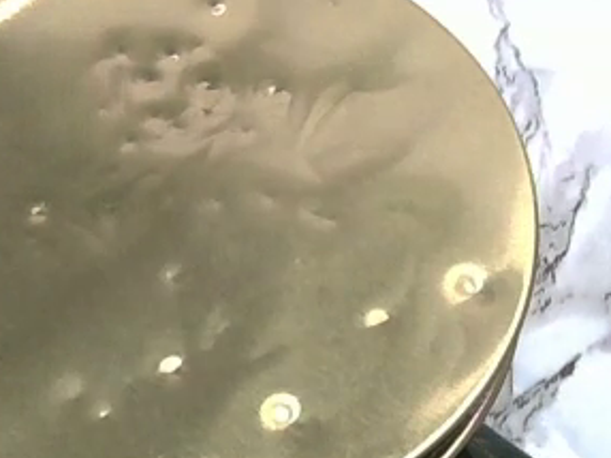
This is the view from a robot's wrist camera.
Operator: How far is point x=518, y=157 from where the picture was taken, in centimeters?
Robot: 10.0 cm
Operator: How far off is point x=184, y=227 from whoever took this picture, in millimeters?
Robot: 91 mm
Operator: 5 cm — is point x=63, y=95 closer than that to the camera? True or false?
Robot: false
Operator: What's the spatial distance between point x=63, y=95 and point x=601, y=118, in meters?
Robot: 0.131 m
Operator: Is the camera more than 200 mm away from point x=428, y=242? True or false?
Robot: false
